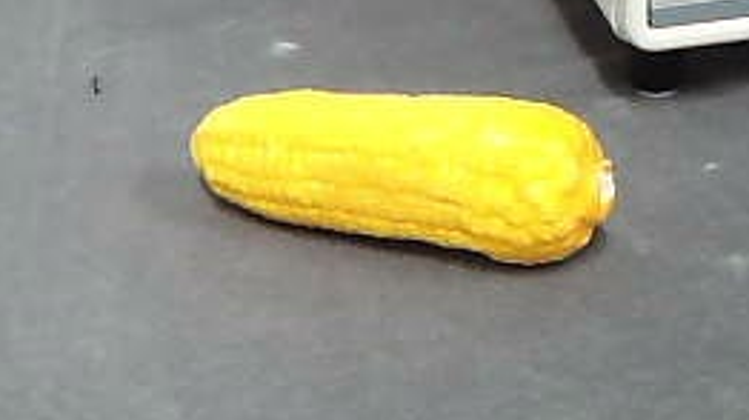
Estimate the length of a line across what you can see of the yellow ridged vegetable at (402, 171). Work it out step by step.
Real size ≈ 4.3 cm
Edge pixels: (393, 239), (413, 95)
Size in pixels = √((413 - 393)² + (239 - 95)²) = 145 px
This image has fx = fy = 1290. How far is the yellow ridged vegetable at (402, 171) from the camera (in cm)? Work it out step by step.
Depth = focal length · real size / size in pixels = 1290 · 4.3 / 145 = 38.3 cm
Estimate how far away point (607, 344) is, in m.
0.340
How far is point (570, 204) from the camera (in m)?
0.352
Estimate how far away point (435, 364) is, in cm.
34.2
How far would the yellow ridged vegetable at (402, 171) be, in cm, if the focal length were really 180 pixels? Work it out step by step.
Depth = focal length · real size / size in pixels = 180 · 4.3 / 145 = 5.3 cm
